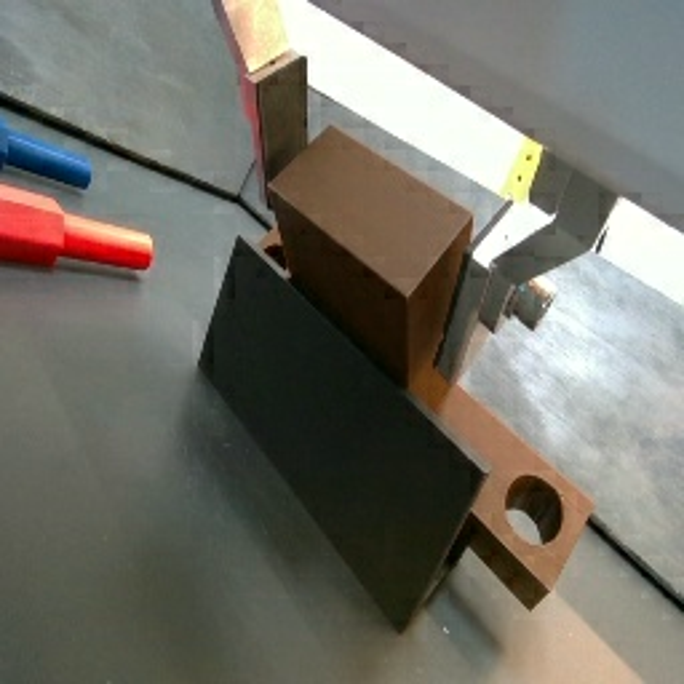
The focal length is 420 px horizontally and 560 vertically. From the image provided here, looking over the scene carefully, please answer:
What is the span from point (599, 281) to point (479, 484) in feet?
1.148

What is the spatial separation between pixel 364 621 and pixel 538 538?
0.156 meters

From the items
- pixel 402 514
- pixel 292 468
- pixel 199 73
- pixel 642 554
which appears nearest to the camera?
pixel 402 514

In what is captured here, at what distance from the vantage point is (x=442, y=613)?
0.148 meters

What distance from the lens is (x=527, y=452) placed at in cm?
16.2

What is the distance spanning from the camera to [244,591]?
0.113 m

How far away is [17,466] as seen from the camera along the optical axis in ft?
0.347

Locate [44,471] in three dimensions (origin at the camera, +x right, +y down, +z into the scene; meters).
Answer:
(-0.076, 0.025, 0.109)

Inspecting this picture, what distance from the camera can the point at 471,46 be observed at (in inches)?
2.55

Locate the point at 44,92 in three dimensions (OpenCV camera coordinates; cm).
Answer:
(-23.7, -15.5, 33.9)

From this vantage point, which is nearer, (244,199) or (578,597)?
(578,597)

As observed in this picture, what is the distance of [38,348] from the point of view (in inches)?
5.59

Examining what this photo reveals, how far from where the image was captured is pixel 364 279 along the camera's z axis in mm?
121

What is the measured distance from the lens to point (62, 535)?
0.323 feet

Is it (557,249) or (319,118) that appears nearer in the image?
(557,249)

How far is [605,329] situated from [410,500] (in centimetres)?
32.5

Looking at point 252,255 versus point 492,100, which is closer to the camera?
point 492,100

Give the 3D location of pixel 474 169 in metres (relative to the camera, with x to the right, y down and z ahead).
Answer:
(0.221, -0.208, 0.658)

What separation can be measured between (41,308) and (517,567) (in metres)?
0.189

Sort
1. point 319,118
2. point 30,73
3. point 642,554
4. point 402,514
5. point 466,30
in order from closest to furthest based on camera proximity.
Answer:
point 466,30
point 402,514
point 642,554
point 30,73
point 319,118

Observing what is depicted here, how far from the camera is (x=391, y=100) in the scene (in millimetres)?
720

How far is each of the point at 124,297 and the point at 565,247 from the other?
0.611ft

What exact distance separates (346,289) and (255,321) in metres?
0.050
